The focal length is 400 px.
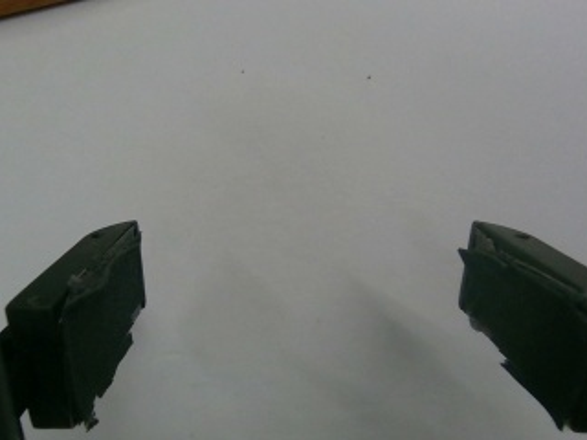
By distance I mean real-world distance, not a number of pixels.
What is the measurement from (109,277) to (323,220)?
80 millimetres

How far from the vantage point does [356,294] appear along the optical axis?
0.410ft

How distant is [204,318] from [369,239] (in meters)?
0.059

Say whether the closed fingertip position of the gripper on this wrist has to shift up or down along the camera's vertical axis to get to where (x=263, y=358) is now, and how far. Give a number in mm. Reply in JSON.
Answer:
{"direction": "down", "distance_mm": 31}

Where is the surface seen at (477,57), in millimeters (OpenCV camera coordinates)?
(86, -76, 192)

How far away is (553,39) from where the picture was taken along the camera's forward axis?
20.7 centimetres

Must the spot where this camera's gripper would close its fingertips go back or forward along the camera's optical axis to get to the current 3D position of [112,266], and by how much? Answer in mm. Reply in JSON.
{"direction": "back", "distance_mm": 39}

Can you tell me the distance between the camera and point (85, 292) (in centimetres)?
6.4

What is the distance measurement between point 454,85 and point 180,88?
0.119 meters

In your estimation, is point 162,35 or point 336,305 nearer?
point 336,305

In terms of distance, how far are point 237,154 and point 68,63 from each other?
8.7 cm

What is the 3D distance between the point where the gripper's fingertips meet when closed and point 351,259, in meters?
0.025

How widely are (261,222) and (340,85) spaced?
7.6 centimetres

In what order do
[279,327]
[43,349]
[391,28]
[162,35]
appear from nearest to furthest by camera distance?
[43,349]
[279,327]
[162,35]
[391,28]

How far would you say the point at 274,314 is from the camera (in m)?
0.119

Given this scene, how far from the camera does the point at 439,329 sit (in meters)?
0.123

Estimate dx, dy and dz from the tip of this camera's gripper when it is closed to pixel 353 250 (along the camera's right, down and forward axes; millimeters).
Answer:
(18, 1, 20)

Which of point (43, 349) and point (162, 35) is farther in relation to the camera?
point (162, 35)

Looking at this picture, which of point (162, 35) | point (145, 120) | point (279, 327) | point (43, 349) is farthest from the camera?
point (162, 35)

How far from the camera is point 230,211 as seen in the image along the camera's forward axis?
13.4 cm

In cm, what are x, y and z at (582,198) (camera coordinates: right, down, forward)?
(10.8, -0.8, 15.6)

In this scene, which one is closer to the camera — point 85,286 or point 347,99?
point 85,286

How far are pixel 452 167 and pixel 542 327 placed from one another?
0.303ft

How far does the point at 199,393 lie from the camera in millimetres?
105

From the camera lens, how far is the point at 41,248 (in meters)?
0.120

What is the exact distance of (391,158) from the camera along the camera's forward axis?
154mm

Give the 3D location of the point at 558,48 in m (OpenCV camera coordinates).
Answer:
(0.130, -0.084, 0.203)
